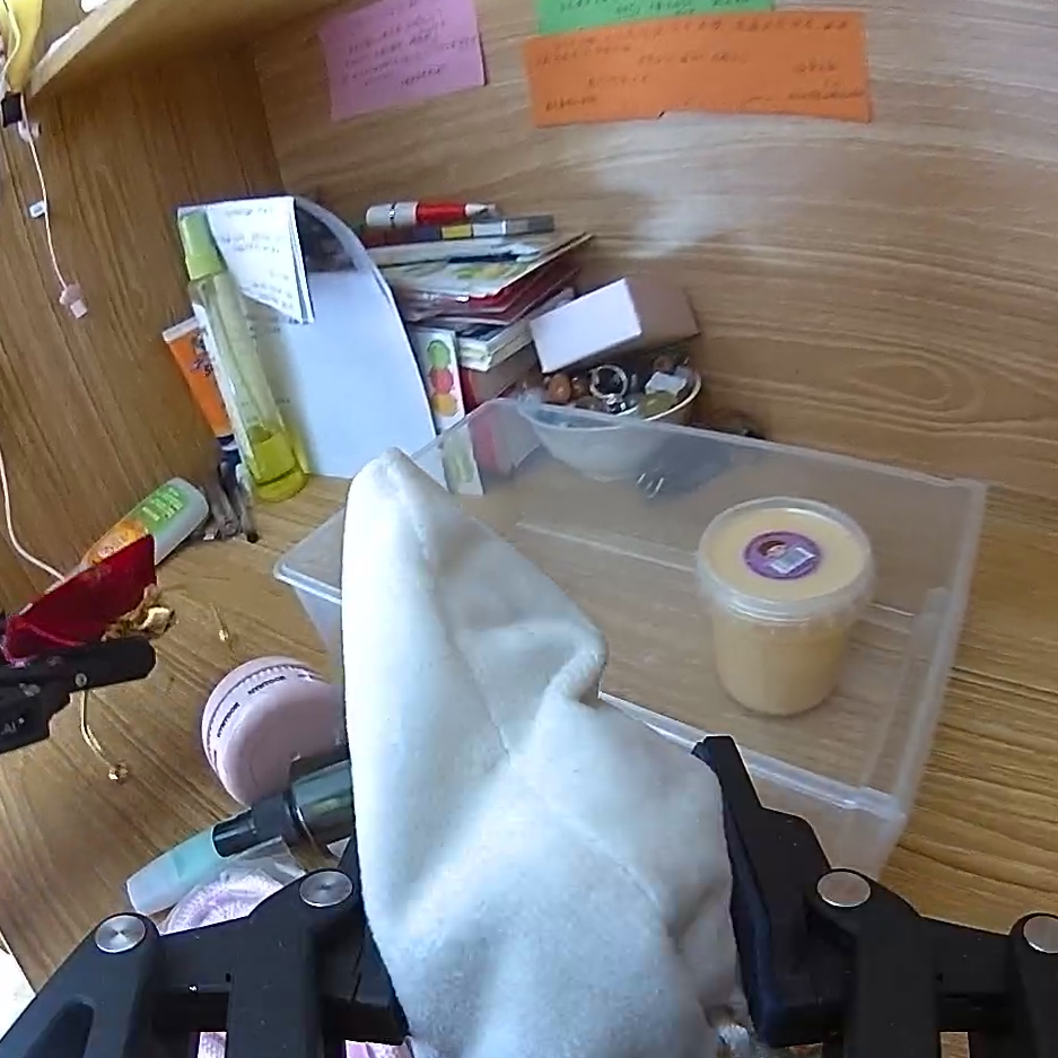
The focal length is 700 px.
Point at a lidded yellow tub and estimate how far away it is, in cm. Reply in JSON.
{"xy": [779, 615], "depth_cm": 23.0}
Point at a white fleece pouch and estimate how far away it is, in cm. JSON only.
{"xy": [509, 796], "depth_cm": 7.9}
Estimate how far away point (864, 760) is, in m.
0.253
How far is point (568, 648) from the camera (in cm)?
9.8
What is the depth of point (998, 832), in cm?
21.7
